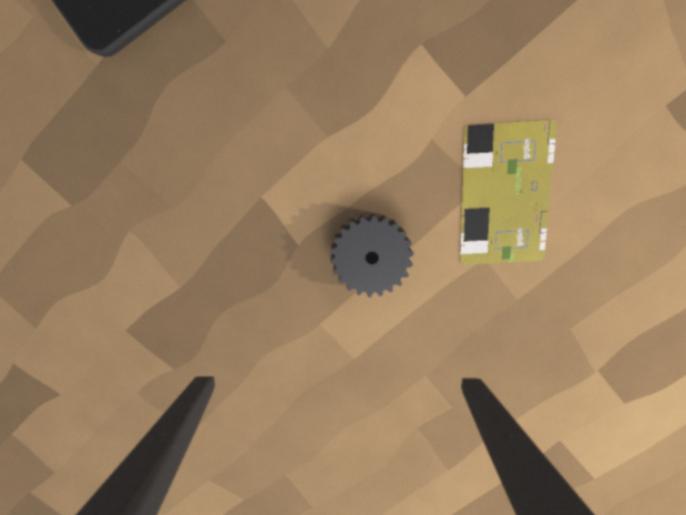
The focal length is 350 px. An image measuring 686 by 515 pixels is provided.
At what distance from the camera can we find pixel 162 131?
21.0cm

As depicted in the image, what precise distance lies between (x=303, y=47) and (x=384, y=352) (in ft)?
0.653

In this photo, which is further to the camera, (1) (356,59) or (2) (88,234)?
(2) (88,234)

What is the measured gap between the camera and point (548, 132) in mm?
210

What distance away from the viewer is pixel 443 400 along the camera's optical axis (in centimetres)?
25.8

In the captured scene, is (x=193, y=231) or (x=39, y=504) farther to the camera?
(x=39, y=504)

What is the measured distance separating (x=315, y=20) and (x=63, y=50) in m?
0.144

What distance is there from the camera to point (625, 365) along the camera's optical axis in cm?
25.1

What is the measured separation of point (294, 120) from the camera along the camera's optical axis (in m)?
0.208

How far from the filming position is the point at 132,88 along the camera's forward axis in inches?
8.02

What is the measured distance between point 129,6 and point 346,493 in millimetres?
355

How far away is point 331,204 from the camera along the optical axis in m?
0.221

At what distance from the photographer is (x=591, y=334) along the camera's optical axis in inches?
9.62

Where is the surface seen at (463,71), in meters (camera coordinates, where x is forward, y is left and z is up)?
(0.202, -0.069, 0.106)

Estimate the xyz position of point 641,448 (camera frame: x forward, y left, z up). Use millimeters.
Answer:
(269, -227, -146)

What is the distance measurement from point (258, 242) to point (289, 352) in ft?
0.267

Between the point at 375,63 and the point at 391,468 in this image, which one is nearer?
the point at 375,63

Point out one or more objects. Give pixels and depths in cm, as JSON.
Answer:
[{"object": "card", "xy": [507, 191], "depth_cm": 21.8}, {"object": "gear", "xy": [375, 266], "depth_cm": 21.6}]
